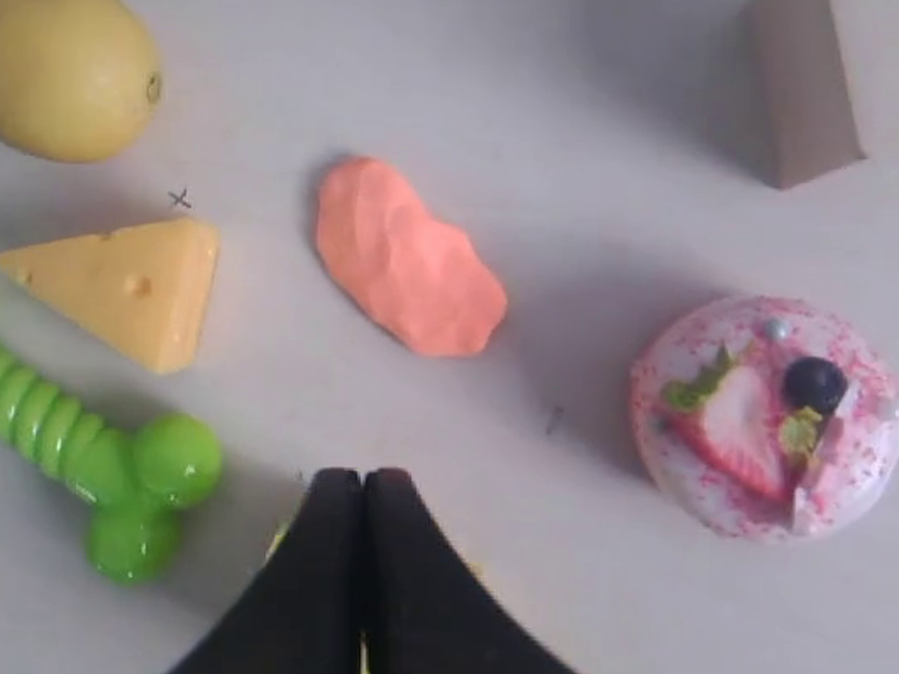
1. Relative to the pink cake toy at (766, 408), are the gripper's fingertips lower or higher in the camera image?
Lower
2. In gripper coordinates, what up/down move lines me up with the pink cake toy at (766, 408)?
Down by 1.2 in
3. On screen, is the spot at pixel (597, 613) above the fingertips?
No
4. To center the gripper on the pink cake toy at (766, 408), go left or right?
Right
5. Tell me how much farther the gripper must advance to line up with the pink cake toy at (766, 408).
Around 3.6 in
